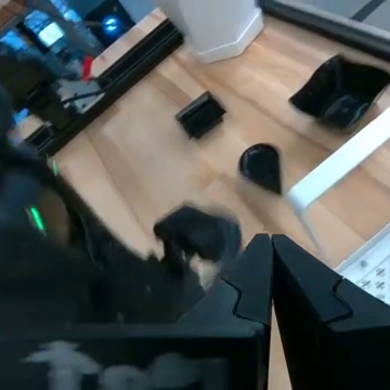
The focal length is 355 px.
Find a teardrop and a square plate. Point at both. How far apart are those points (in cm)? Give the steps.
Teardrop: pixel (262, 165), depth ≈ 39.9 cm
Square plate: pixel (338, 92), depth ≈ 41.6 cm
Difference across the image ≈ 12.6 cm
Depth difference = 41.6 − 39.9 = 1.7 cm
Straight-line distance = √(difference across the image² + depth difference²) = √(12.6² + 1.7²) = 12.7 cm
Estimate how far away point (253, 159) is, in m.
0.41
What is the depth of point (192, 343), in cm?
3.5
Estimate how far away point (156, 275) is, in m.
0.20
